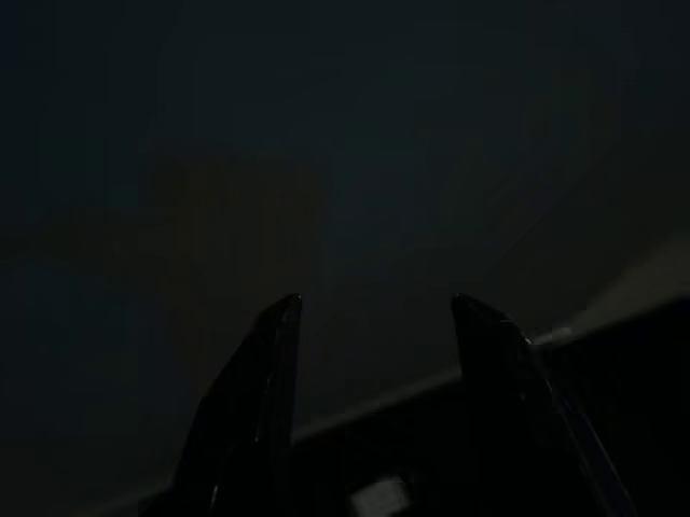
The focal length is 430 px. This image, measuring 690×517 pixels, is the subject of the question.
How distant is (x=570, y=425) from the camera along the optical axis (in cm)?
6.6

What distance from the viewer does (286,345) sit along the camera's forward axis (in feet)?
0.29

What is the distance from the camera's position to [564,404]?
70mm

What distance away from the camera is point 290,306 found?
10.0cm

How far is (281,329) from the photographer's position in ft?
0.29

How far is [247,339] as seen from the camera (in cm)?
8.8
